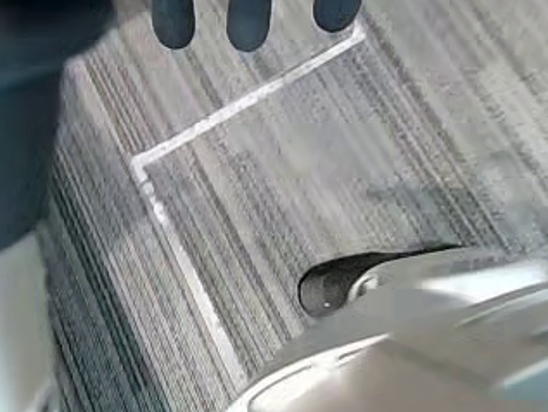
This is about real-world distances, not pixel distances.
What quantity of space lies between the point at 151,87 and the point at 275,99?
0.16 meters

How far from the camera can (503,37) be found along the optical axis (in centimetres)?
59.0

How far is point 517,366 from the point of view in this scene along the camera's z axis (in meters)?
0.14

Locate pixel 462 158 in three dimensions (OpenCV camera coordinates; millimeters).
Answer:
(197, -52, 577)

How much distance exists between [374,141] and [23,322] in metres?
0.54

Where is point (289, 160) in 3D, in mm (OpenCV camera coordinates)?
(17, -53, 598)

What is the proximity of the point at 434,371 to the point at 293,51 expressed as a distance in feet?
1.70

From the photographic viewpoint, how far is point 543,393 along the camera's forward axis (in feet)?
0.43

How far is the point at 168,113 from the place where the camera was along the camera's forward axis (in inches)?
24.39

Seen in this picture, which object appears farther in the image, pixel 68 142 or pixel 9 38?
pixel 68 142

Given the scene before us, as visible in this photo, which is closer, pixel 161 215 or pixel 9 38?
pixel 9 38

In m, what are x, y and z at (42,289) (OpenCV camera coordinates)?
(-0.037, 0.013, 0.080)

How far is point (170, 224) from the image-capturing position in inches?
23.68

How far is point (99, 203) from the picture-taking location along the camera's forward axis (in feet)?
2.01

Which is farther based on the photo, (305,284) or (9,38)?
(305,284)

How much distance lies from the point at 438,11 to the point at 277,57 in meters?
0.19

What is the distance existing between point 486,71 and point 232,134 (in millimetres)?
285

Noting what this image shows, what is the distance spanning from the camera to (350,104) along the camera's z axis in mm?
598

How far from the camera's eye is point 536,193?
567 millimetres

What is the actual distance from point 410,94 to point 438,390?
1.624 feet

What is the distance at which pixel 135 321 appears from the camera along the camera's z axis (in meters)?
0.59
